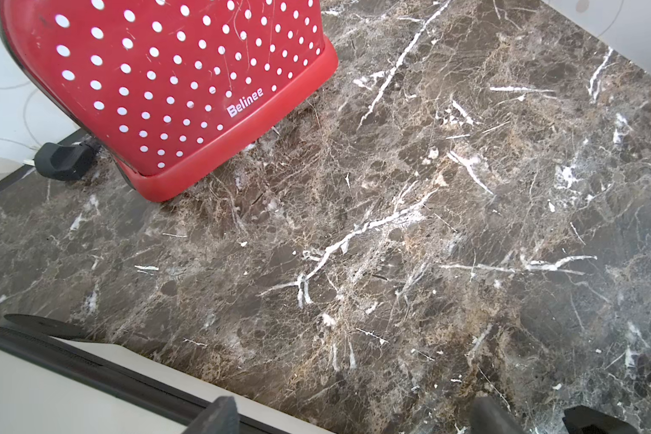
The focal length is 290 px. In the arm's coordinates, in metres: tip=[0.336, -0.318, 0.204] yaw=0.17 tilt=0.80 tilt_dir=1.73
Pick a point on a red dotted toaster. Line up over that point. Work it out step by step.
Red dotted toaster: at (170, 83)
Going straight down, the gripper lands at: (350, 373)
Gap right in the image: about -0.154 m
Gap up in the image: about 0.220 m
Image right, in the arm's axes = (cos(yaw), sin(yaw)) = (cos(0.17), sin(0.17)) = (0.986, 0.169)
Image up, in the arm's axes = (-sin(yaw), cos(yaw)) = (-0.169, 0.986)
Move = gap right * image right + gap up * image up = -0.154 * (0.986, 0.169) + 0.220 * (-0.169, 0.986) = (-0.189, 0.191) m
New position = tip + move = (0.336, -0.318) + (-0.189, 0.191) = (0.147, -0.127) m
Length of the move = sqrt((-0.189)^2 + 0.191^2) = 0.269 m
Lined up already (within 0.02 m)? 0.269 >= 0.02, so no
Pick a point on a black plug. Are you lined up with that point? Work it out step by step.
Black plug: at (63, 161)
Going straight down, the gripper lands at: (350, 373)
Gap right in the image: about -0.317 m
Gap up in the image: about 0.205 m
Image right, in the arm's axes = (cos(yaw), sin(yaw)) = (cos(0.17), sin(0.17)) = (0.986, 0.169)
Image up, in the arm's axes = (-sin(yaw), cos(yaw)) = (-0.169, 0.986)
Move = gap right * image right + gap up * image up = -0.317 * (0.986, 0.169) + 0.205 * (-0.169, 0.986) = (-0.347, 0.149) m
New position = tip + move = (0.336, -0.318) + (-0.347, 0.149) = (-0.011, -0.169) m
Length of the move = sqrt((-0.347)^2 + 0.149^2) = 0.378 m
Lined up (within 0.02 m)? 0.378 >= 0.02, so no
